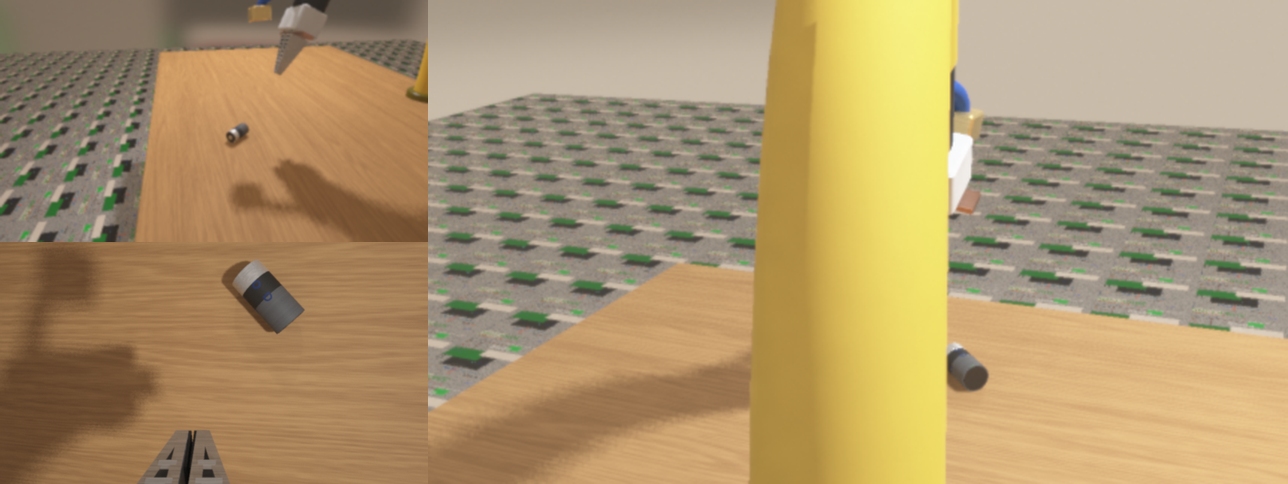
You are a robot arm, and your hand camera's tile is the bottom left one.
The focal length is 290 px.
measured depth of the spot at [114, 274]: 9.8 inches
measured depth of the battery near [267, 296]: 7.9 inches
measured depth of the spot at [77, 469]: 10.5 inches
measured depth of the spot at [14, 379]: 10.8 inches
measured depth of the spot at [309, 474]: 8.9 inches
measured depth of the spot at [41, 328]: 10.5 inches
